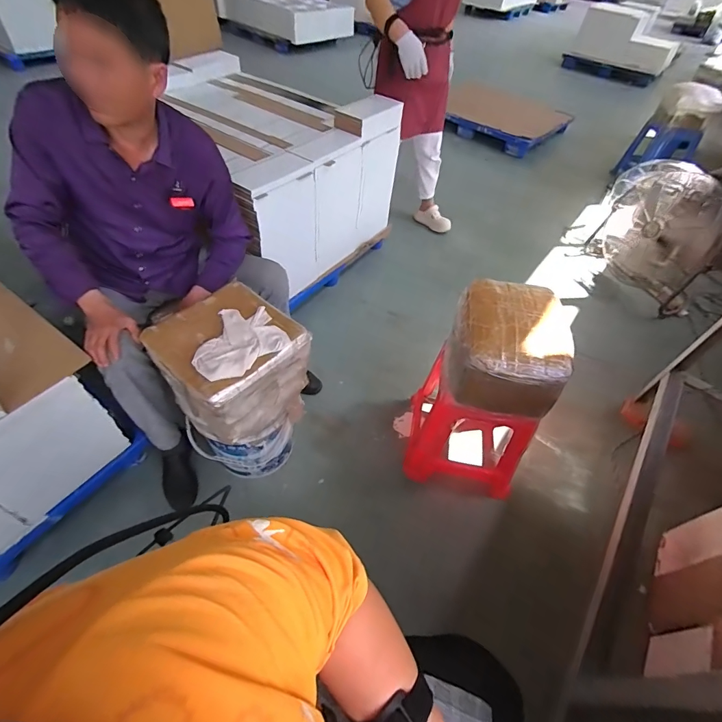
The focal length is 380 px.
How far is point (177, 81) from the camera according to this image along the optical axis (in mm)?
1767

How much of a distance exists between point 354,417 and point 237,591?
1340 mm

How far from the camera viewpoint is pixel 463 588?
118.2cm

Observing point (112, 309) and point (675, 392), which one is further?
point (675, 392)

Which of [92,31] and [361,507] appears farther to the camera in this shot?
[361,507]

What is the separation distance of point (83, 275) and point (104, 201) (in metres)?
0.205

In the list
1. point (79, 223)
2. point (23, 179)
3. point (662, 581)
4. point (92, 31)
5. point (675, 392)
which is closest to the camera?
point (92, 31)

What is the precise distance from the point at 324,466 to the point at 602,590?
2.849ft

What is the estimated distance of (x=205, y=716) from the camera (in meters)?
0.141

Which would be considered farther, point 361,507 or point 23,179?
point 361,507

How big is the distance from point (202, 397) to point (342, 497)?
68.1cm

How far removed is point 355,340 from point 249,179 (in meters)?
0.735

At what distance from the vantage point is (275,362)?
0.897m

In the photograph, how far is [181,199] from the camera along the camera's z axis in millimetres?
1022

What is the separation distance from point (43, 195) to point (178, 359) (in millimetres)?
523

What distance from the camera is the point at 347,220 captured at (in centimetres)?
177.3

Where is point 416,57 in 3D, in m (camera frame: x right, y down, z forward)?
(0.226, -1.243, 1.571)

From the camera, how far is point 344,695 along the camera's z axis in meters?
0.299

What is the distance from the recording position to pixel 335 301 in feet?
5.895

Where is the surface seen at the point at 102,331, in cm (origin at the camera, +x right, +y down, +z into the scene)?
(-62.2, -7.2, 92.2)

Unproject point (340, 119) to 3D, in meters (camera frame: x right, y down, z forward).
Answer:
(-0.083, -0.994, 1.577)

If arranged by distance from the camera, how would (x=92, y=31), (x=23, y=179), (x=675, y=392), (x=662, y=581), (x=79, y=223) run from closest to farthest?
1. (x=92, y=31)
2. (x=23, y=179)
3. (x=79, y=223)
4. (x=662, y=581)
5. (x=675, y=392)

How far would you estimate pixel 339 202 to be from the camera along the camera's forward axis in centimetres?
164.3
